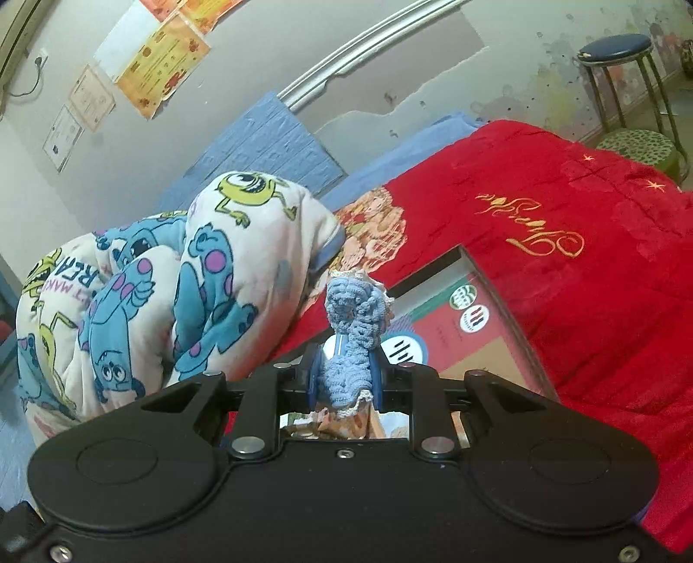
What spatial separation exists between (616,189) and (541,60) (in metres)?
1.045

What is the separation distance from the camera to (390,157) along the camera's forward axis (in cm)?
86.6

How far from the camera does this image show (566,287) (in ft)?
0.756

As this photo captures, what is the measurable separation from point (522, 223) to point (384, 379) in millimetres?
301

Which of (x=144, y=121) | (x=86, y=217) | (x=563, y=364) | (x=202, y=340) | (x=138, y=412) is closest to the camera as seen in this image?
(x=138, y=412)

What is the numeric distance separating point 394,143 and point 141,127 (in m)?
1.001

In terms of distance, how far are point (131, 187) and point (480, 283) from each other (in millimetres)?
1401

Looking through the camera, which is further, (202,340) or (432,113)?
(432,113)

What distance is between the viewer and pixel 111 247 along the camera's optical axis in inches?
25.69

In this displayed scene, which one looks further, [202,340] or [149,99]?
[149,99]

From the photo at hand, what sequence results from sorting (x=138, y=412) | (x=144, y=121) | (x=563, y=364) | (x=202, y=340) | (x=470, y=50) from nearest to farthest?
(x=138, y=412), (x=563, y=364), (x=202, y=340), (x=470, y=50), (x=144, y=121)

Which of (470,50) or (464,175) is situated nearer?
(464,175)

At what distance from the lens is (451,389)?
8.6cm

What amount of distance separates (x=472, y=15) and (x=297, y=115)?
0.756 meters

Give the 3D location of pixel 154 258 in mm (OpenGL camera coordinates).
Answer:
(-363, 28, -542)

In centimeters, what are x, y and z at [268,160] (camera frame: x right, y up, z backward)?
(-27.8, 41.1, -111.2)

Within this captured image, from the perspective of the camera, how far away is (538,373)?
192 millimetres

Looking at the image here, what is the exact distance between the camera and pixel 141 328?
1.522ft

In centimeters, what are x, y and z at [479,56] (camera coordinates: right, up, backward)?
(48.4, 77.6, -89.3)

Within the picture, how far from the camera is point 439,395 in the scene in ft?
0.253

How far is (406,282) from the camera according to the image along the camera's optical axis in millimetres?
349

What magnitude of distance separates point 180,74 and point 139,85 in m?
0.198

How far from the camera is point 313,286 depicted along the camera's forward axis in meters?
0.579
